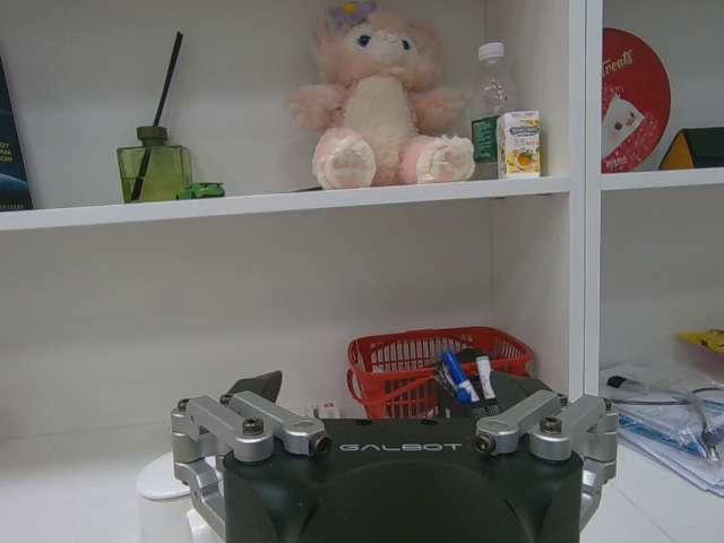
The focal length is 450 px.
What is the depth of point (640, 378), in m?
0.703
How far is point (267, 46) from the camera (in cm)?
66.3
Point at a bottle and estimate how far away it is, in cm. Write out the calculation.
Position in the image: (493, 93)
Edge pixels: (471, 110), (510, 110)
Apparent span = 510 - 471 = 39 px
Actual span ~ 5.2 cm
Depth = focal length * actual span / apparent span = 450 * 5.2 / 39 = 60.0 cm
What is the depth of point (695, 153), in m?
0.653
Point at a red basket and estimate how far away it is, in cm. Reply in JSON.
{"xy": [396, 393], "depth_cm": 56.7}
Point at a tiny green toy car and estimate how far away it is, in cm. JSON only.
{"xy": [195, 191], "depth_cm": 53.1}
